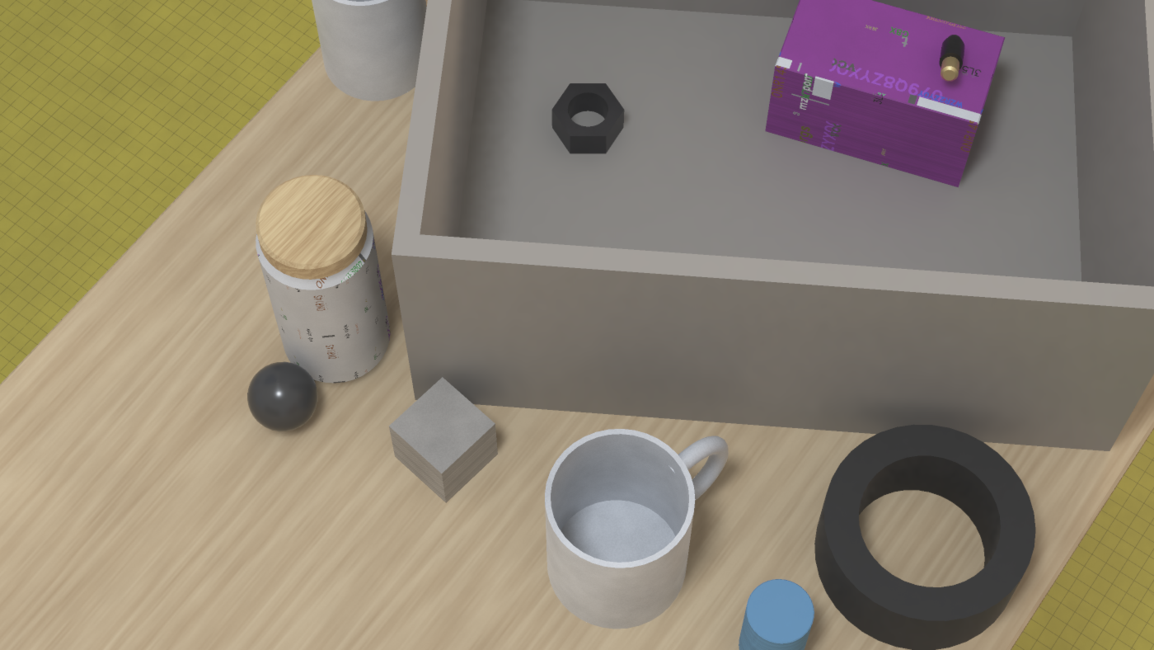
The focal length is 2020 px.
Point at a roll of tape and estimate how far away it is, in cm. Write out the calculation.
Pixel: (950, 478)
Opposite edges: (823, 504), (1024, 571)
Span in pixels = sqrt((1024 - 823)^2 + (571 - 504)^2) = 212 px
Real span ≈ 11.1 cm
Depth = focal length * real span / span in pixels = 2020 * 11.1 / 212 = 105.8 cm
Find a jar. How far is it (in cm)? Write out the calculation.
Pixel: (323, 277)
Opposite edges: (269, 293), (378, 263)
Span in pixels = sqrt((378 - 269)^2 + (293 - 263)^2) = 113 px
Real span ≈ 6.1 cm
Depth = focal length * real span / span in pixels = 2020 * 6.1 / 113 = 109.0 cm
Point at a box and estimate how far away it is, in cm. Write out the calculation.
Pixel: (881, 86)
Opposite edges: (779, 53), (981, 112)
Span in pixels = sqrt((981 - 779)^2 + (112 - 53)^2) = 210 px
Real span ≈ 12.3 cm
Depth = focal length * real span / span in pixels = 2020 * 12.3 / 210 = 118.3 cm
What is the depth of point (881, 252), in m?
1.21
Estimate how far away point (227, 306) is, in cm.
119.9
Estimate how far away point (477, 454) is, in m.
1.13
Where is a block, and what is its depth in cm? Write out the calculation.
Pixel: (443, 440)
Opposite edges: (411, 406), (477, 472)
Span in pixels = sqrt((477 - 411)^2 + (472 - 406)^2) = 93 px
Real span ≈ 5.5 cm
Depth = focal length * real span / span in pixels = 2020 * 5.5 / 93 = 119.5 cm
